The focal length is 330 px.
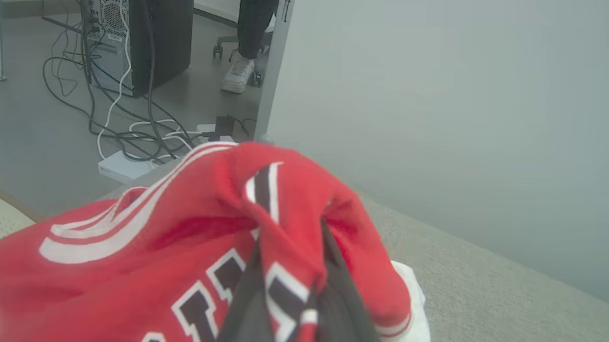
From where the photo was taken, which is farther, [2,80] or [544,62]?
[2,80]

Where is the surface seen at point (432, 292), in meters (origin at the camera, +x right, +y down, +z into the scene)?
(0.104, 0.099, 0.259)

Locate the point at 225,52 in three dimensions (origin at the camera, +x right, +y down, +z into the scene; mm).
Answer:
(-496, -748, 2102)

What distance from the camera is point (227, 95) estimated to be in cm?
158.1

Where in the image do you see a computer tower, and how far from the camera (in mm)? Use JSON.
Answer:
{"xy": [140, 14], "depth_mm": 1137}

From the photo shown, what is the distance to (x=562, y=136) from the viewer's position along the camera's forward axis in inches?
19.92

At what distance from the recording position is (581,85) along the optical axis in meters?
0.471

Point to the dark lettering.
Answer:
(193, 313)

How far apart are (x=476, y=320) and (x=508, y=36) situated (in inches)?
16.69

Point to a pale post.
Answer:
(279,40)

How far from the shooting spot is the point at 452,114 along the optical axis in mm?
556

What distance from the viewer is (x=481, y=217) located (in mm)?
606

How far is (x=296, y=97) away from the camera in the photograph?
25.75 inches

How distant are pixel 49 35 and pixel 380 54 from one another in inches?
74.69

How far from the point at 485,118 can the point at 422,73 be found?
12.5cm

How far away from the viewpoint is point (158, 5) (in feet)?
4.041

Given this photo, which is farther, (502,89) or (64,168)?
(64,168)

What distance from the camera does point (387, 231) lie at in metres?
0.328

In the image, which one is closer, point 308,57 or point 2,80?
point 308,57

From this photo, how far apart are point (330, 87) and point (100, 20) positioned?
38.50 inches
